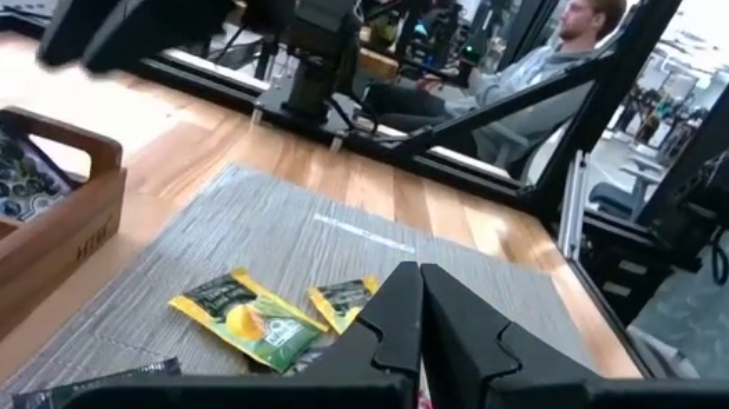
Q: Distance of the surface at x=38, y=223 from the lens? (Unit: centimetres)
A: Around 22.7 centimetres.
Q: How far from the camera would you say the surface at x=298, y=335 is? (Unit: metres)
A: It's roughly 0.282 metres from the lens.
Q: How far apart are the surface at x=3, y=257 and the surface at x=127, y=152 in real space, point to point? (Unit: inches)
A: That's roughly 9.0 inches.
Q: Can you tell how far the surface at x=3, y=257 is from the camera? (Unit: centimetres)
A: Roughly 20.3 centimetres.
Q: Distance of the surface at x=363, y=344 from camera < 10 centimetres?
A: yes
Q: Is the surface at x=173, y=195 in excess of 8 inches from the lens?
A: yes
